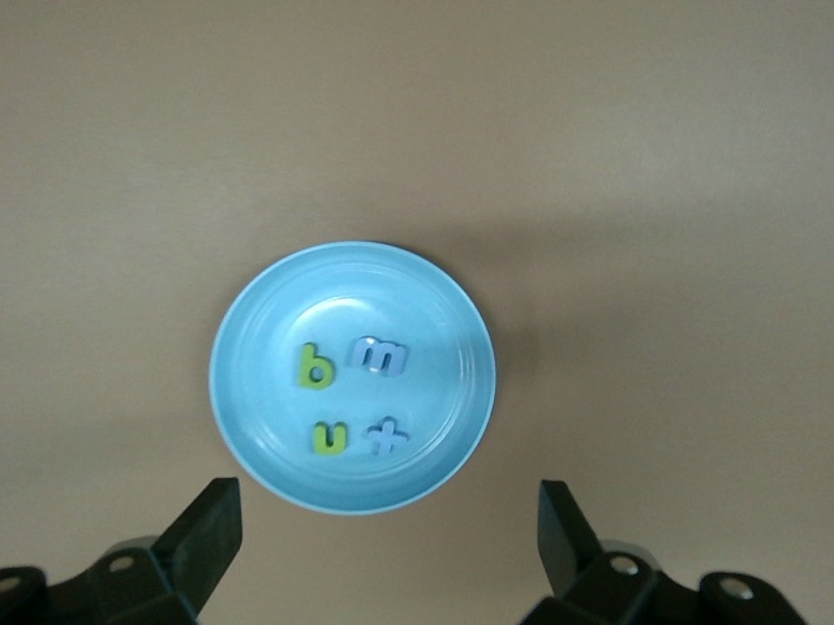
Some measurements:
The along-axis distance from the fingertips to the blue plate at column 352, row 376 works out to twenty-one centimetres.
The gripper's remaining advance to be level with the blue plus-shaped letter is twenty-one centimetres.
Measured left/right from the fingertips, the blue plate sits four centimetres left.
